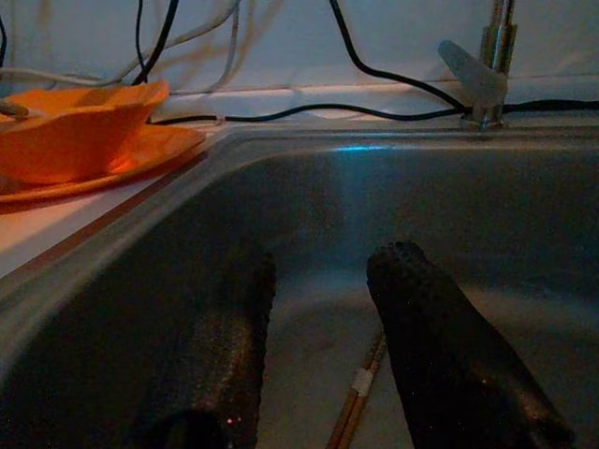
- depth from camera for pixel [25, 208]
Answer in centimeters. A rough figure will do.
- 26 cm
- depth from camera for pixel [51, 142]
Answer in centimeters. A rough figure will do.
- 25 cm
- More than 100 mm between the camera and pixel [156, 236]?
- yes
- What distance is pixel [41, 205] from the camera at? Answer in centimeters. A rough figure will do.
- 27 cm
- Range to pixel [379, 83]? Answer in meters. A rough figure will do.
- 0.41 m
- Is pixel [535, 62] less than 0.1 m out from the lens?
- no
